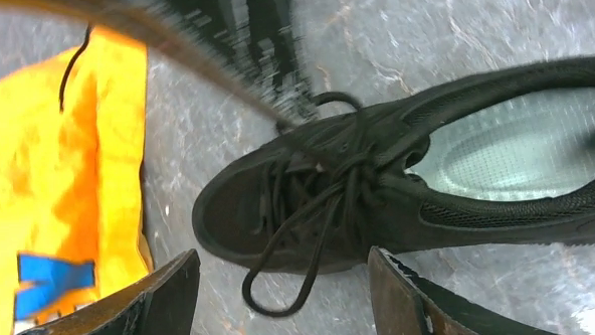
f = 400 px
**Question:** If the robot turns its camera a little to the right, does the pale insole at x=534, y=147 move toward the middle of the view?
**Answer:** Yes

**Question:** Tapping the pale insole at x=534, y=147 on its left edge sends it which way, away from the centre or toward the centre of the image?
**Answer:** Away from the centre

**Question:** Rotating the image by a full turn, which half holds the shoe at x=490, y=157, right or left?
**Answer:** Right

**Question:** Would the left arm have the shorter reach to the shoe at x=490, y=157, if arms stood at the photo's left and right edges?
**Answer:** No

